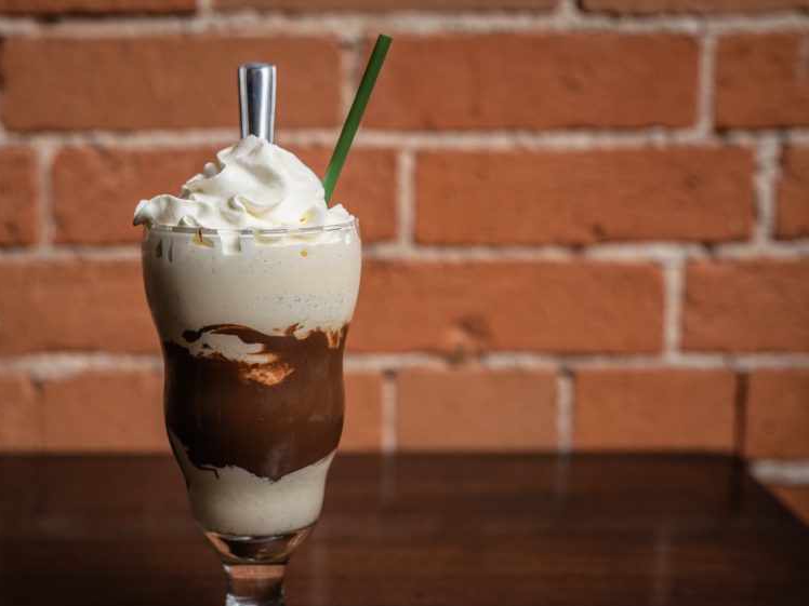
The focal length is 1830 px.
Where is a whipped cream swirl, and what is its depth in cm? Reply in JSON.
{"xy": [246, 193], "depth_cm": 73.0}
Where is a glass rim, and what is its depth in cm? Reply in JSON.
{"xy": [256, 231], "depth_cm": 71.4}
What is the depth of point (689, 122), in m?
1.102
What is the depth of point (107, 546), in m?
0.891
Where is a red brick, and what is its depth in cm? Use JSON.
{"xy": [161, 80], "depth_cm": 110.0}
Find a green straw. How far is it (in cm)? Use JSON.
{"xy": [355, 112], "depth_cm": 74.8}
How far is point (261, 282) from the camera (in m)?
0.715
